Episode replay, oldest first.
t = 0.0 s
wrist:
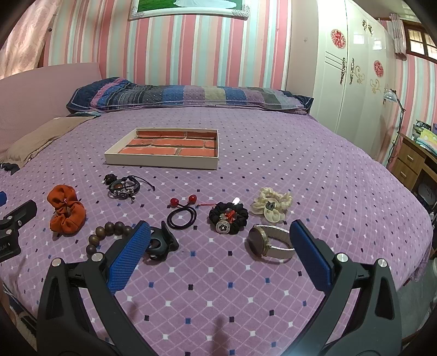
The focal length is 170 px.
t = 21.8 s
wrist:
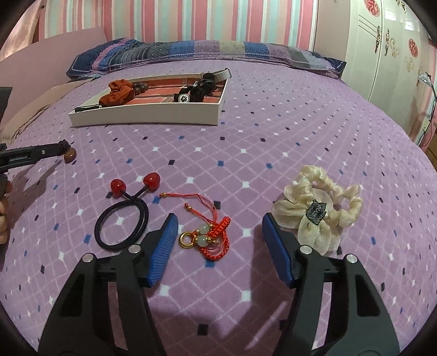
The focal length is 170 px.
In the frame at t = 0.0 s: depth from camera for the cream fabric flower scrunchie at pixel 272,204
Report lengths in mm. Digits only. 298
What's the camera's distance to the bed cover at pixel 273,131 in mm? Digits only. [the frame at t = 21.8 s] 236
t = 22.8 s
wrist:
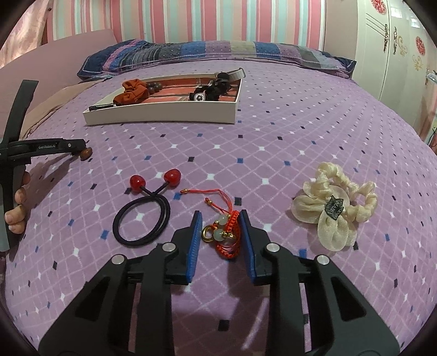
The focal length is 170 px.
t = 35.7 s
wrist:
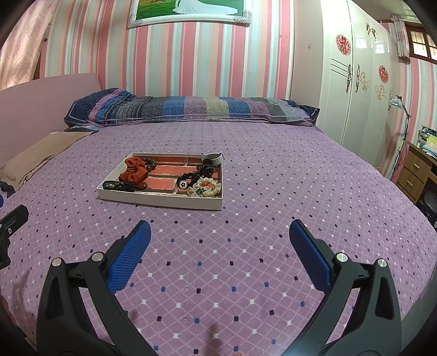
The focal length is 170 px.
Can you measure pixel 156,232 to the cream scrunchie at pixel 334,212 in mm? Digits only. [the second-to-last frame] 138
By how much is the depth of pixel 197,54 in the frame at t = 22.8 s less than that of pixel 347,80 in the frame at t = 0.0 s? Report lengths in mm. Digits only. 247
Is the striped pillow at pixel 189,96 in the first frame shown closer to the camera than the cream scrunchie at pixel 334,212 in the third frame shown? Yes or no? No
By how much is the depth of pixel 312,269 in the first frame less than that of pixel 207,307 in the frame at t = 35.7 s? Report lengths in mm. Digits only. 113
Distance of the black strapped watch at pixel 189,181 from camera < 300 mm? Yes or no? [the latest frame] No
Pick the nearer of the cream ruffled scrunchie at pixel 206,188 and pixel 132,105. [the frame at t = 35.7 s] cream ruffled scrunchie at pixel 206,188
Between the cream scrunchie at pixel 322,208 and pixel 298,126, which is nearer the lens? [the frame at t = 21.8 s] cream scrunchie at pixel 322,208
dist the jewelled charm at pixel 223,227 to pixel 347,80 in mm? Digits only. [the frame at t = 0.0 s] 1864
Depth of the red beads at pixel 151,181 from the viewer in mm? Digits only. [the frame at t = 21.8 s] 143
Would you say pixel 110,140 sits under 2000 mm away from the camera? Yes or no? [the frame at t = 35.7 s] Yes
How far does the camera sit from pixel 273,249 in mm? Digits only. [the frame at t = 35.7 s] 279
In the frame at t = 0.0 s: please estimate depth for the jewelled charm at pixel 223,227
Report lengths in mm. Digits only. 256
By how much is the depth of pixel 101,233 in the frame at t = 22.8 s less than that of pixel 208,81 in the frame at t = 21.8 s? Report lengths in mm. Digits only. 209
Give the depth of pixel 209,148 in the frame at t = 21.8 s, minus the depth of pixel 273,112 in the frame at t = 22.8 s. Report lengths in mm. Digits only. -84
